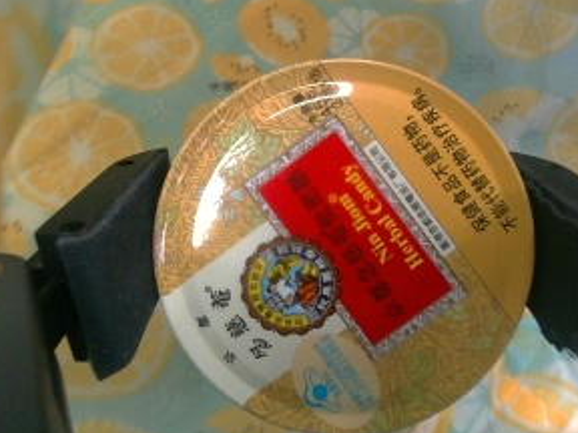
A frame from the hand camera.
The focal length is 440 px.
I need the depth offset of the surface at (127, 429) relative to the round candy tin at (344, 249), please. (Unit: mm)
around 81 mm
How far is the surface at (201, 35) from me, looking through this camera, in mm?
around 216 mm
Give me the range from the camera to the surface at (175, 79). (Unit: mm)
around 205 mm
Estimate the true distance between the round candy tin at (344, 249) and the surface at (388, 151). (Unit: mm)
around 18 mm
